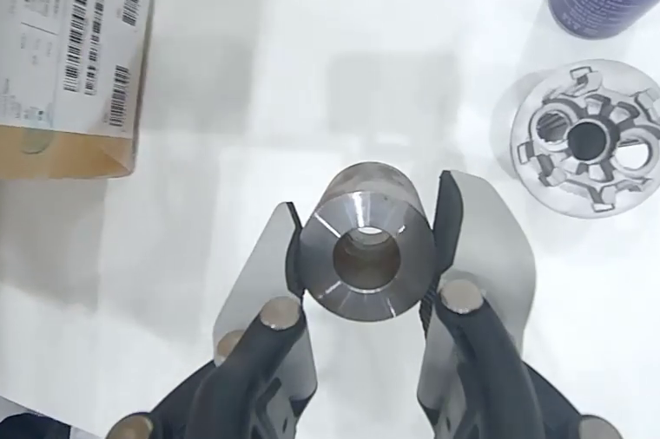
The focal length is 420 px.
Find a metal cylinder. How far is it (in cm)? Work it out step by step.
Pixel: (366, 278)
Edges: (300, 242), (432, 242)
Size in the image = 432 - 300 = 132 px
Physical size: about 3.2 cm
Distance from the camera = focal length * physical size / size in the image = 420 * 3.2 / 132 = 10.2 cm
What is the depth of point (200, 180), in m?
0.247
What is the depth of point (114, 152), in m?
0.235
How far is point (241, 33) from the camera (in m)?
0.234
